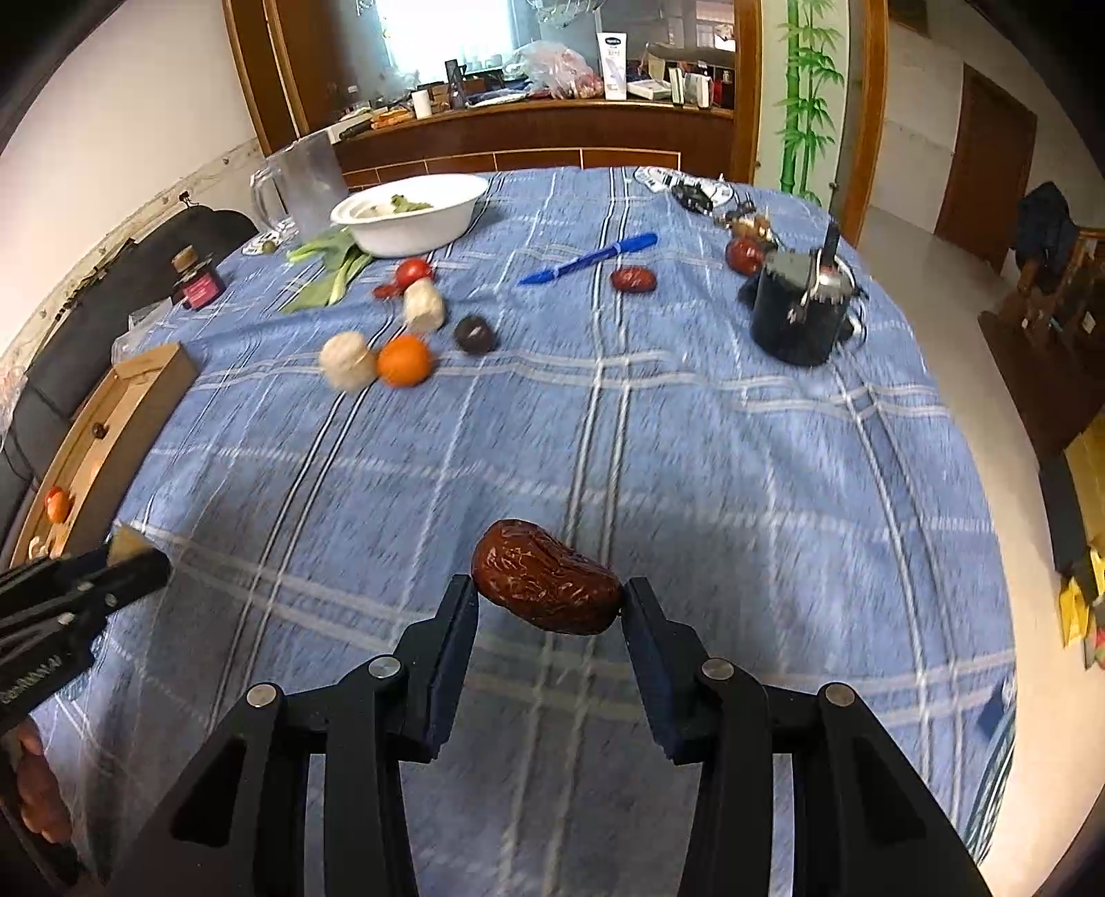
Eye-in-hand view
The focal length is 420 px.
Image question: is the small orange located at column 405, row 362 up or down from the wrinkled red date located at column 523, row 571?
Up

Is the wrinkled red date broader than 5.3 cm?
Nope

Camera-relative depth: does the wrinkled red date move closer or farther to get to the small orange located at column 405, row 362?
Farther

